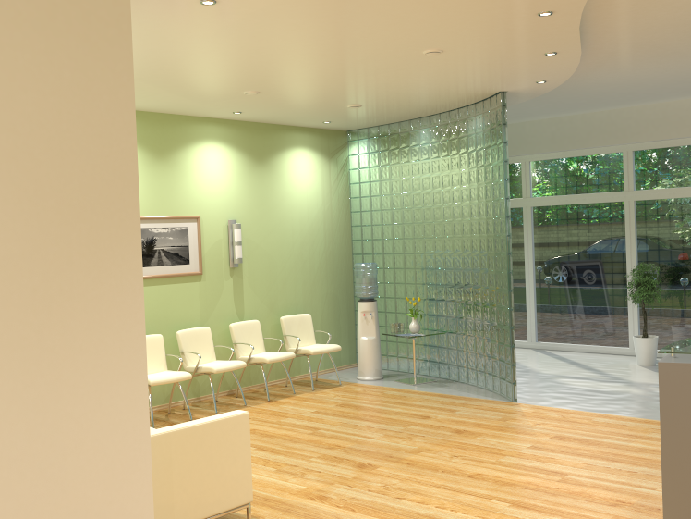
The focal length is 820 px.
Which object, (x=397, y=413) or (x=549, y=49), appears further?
(x=397, y=413)

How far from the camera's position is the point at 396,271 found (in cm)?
1106

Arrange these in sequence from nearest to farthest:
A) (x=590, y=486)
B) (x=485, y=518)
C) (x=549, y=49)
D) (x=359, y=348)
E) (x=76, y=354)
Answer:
(x=76, y=354) < (x=485, y=518) < (x=590, y=486) < (x=549, y=49) < (x=359, y=348)

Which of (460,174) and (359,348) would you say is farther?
(359,348)

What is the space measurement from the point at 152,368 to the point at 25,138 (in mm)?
5320

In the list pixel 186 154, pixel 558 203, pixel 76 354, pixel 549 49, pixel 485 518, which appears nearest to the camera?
pixel 76 354

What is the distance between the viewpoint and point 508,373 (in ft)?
29.4

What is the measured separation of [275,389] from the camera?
33.4 feet

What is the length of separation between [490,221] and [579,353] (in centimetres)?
375

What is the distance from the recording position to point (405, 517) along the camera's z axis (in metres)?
5.42

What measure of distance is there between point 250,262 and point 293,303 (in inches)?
35.9

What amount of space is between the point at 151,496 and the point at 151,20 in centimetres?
304

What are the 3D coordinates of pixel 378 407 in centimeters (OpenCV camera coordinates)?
(36, 160, 890)

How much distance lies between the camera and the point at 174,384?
890 cm

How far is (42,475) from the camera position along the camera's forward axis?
3.92 meters

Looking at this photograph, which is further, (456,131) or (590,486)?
(456,131)

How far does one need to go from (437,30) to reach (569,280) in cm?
712

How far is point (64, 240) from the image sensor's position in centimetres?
401

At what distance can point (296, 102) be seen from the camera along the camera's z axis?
29.3ft

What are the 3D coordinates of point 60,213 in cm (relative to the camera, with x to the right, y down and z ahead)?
(-139, -23, 400)

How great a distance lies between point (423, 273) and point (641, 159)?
3.60 m

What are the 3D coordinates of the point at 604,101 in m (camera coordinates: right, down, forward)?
(3.41, -2.08, 10.77)

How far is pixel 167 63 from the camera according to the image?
675 cm
